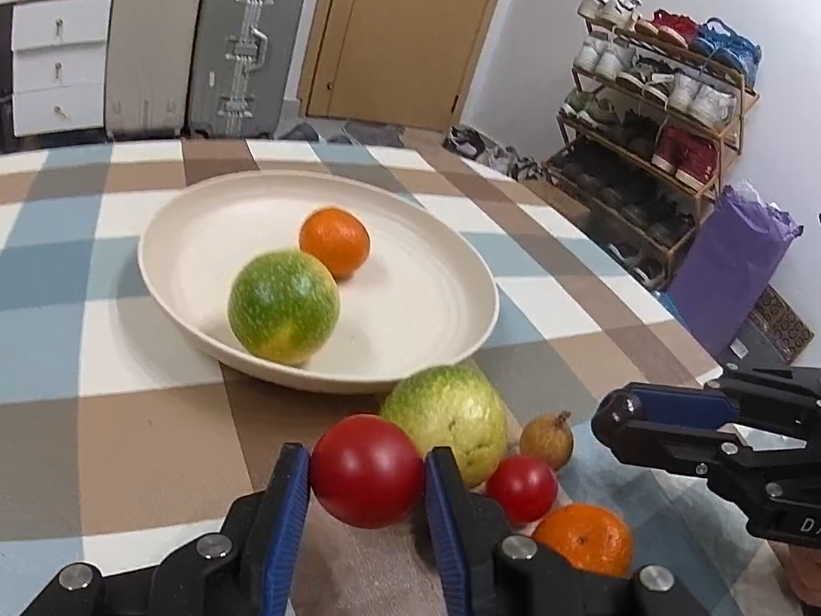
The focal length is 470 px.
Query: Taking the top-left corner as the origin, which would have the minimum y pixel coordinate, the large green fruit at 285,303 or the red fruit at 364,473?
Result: The large green fruit
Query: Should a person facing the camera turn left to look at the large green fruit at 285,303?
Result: No
